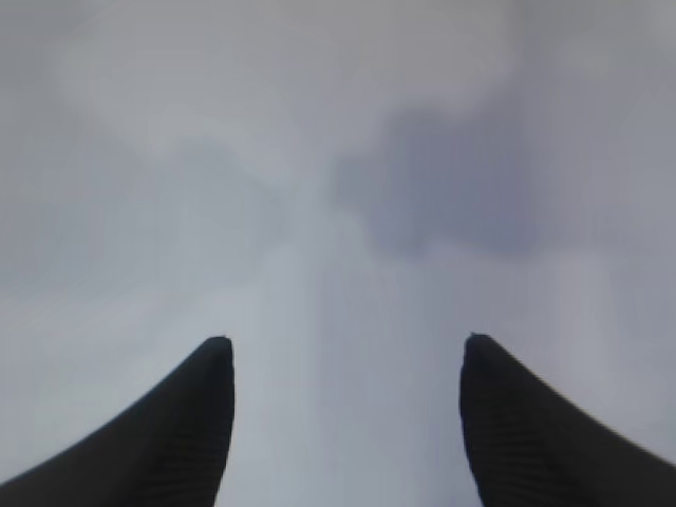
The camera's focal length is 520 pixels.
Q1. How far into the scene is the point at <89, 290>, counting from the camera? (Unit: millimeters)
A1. Approx. 233 millimeters.

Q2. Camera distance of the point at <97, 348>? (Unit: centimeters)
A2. Approx. 23 centimeters.

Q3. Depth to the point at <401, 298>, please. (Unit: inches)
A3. Approx. 9 inches.

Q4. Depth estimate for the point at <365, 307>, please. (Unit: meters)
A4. Approx. 0.23 meters.

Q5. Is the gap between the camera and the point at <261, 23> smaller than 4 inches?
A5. No.

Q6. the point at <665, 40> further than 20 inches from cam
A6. No.

